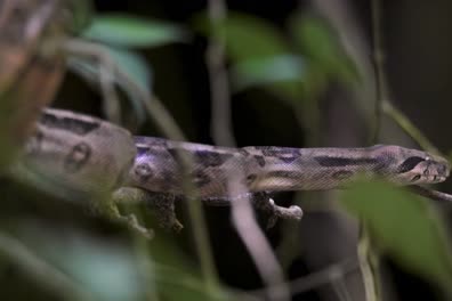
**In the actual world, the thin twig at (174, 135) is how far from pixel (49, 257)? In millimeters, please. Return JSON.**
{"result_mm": 131}

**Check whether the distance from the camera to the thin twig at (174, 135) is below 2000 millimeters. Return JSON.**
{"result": true}

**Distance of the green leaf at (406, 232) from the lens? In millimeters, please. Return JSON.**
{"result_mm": 911}

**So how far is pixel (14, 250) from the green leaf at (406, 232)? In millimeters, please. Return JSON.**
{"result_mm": 289}

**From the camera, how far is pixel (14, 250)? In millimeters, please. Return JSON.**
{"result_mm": 992}

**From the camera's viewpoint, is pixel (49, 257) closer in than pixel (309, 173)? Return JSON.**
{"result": true}

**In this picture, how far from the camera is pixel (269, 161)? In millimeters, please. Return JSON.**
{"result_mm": 1208}

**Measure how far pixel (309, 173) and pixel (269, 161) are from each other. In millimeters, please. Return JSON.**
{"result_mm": 48}

